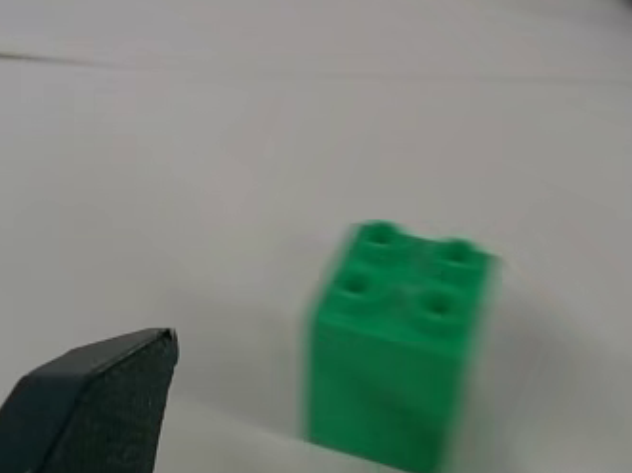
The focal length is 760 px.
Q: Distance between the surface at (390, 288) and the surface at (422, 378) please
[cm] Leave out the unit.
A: 1.8
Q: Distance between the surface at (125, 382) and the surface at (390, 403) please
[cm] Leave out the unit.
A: 6.9
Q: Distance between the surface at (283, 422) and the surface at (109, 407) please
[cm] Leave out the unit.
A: 7.9
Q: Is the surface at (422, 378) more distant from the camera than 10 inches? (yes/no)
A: No.
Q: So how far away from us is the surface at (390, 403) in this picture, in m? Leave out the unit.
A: 0.140
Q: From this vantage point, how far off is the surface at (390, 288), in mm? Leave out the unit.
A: 142
